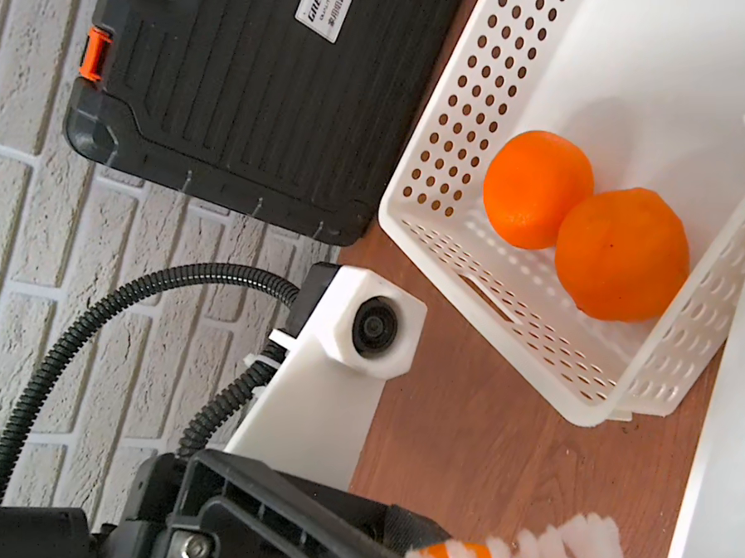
What's the orange at 625,242's width?
(A) 70 millimeters (B) 133 millimeters
Answer: A
Estimate how far from the lens the orange at 625,242 is.
(A) 44 millimeters (B) 300 millimeters (C) 158 millimeters (D) 83 millimeters
Answer: B
